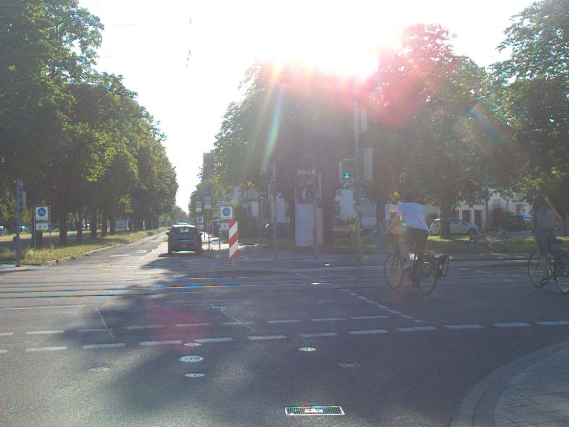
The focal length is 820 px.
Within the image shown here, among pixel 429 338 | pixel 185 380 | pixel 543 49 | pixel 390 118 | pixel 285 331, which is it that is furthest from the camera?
pixel 543 49

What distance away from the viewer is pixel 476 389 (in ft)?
25.5

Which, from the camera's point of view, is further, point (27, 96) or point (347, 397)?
point (27, 96)

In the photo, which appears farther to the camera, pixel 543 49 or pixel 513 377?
pixel 543 49

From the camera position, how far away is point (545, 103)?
32.8m

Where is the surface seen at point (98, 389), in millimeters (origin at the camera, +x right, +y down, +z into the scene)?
(-1739, 1570, 7573)

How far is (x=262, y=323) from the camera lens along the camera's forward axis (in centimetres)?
1194

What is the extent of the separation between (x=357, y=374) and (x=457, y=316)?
4.42m

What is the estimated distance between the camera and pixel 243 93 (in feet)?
161

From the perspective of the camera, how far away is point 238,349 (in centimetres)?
970

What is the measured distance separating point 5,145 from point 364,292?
934 inches

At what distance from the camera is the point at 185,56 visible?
67.3 feet

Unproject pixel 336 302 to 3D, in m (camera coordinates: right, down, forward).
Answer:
(0.90, 1.47, 14.39)

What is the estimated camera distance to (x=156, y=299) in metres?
14.8

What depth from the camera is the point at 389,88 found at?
32391mm

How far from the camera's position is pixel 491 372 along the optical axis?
8454mm

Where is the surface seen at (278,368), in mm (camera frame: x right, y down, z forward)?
(-67, 1545, 8601)

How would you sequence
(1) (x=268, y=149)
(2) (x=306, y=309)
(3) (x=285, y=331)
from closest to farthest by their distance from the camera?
(3) (x=285, y=331) → (2) (x=306, y=309) → (1) (x=268, y=149)

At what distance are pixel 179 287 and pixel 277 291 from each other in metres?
2.56

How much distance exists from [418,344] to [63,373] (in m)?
4.22

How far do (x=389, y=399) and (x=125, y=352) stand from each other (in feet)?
11.9

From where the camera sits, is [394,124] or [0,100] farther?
[0,100]

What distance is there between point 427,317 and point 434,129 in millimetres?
21950
